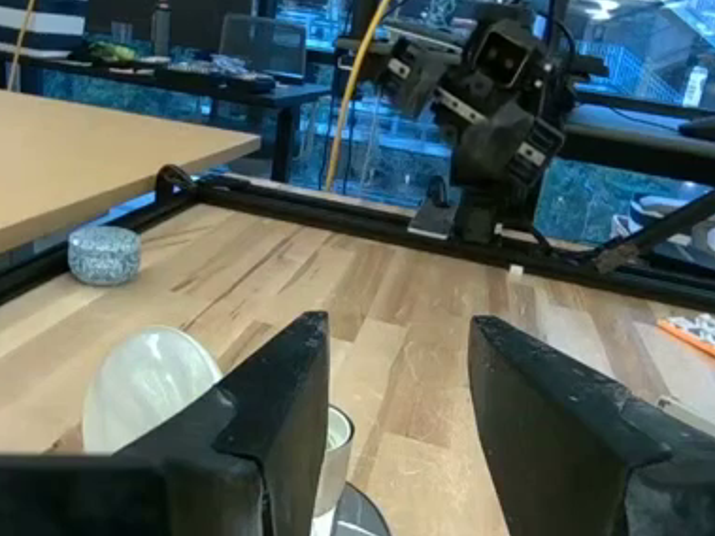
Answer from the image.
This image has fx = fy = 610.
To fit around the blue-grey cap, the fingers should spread 6 centimetres.
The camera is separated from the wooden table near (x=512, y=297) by 65 centimetres.
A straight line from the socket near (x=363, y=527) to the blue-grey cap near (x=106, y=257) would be 33 centimetres long.
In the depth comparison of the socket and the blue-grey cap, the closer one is the socket.
